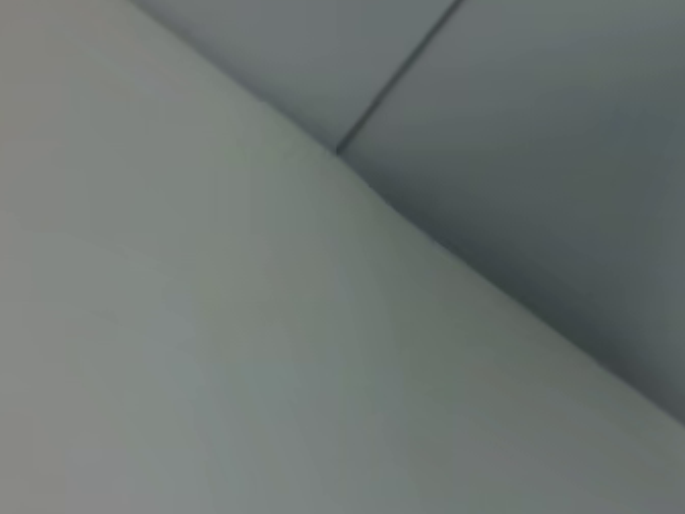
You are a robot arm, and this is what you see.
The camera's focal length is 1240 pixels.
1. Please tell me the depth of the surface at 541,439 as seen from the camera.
652 mm
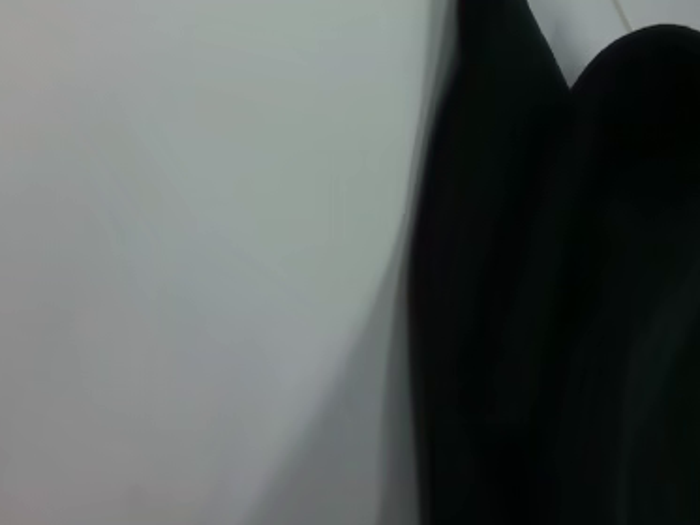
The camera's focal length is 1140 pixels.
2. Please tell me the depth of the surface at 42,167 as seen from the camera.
158 mm
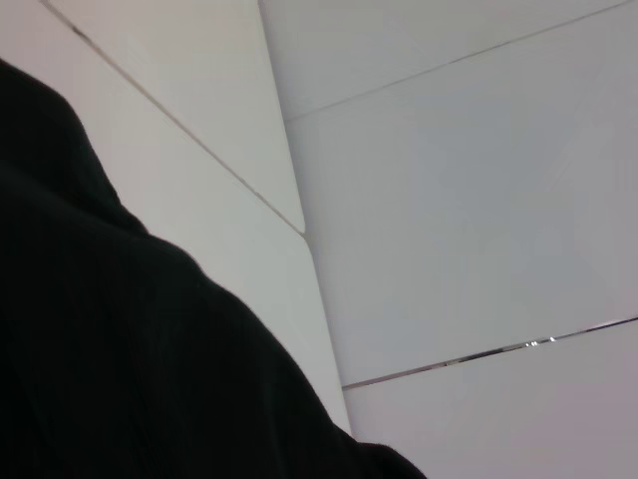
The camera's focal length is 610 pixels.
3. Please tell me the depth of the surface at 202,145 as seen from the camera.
490 mm
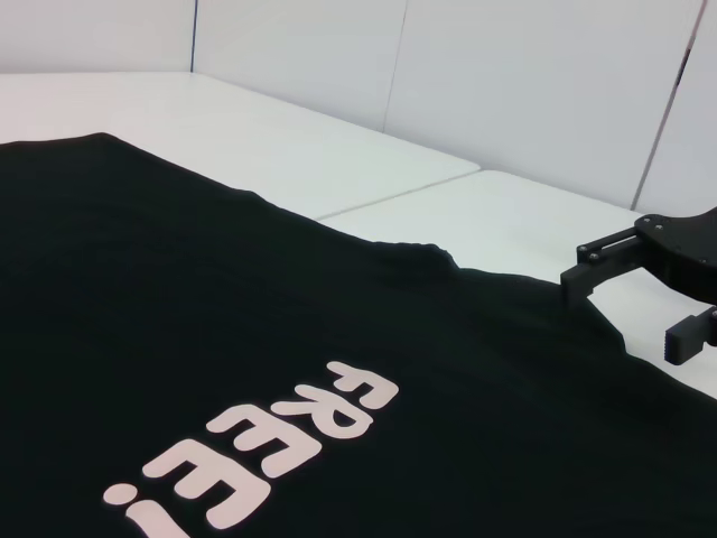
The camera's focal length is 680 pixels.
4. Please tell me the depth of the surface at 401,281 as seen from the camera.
518 mm
